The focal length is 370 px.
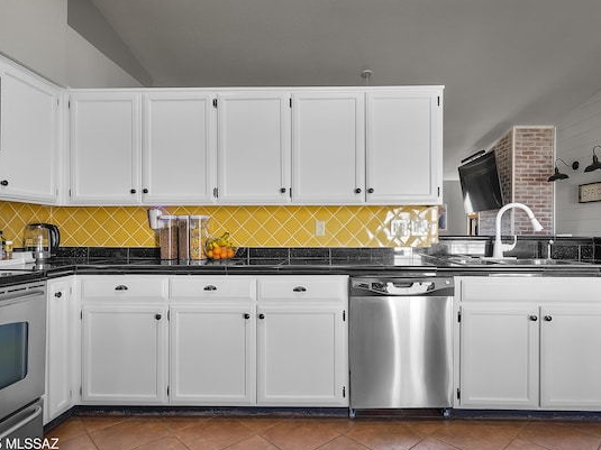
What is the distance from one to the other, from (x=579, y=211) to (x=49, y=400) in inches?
229

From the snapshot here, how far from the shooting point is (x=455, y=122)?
5041 mm

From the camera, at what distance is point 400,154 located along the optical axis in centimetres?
253

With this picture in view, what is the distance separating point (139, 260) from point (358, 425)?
6.09 ft

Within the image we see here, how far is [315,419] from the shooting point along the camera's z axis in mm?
2216

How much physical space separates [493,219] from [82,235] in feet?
18.7

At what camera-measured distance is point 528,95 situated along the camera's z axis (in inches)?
168

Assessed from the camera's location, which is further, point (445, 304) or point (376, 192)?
point (376, 192)

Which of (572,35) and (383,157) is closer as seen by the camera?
(383,157)

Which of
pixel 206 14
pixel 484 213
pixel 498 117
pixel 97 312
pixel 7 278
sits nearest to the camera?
pixel 7 278

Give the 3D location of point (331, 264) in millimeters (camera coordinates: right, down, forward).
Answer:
(201, 248, 2312)

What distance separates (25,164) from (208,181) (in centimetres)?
108

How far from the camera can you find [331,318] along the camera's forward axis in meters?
2.17

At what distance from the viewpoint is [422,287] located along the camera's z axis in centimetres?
211

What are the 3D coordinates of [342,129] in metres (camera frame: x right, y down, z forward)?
(0.29, -0.66, 2.55)

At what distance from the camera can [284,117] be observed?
8.43 ft

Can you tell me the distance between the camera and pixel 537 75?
376cm

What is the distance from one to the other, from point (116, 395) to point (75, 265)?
0.82 m

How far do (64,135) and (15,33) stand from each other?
2.13ft

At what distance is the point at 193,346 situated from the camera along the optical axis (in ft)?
7.34

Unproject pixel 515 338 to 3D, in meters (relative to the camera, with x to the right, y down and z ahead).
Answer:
(1.26, 0.67, 2.10)

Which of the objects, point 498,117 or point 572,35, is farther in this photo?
point 498,117

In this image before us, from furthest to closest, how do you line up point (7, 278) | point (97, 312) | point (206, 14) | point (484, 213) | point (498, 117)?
point (484, 213)
point (498, 117)
point (206, 14)
point (97, 312)
point (7, 278)
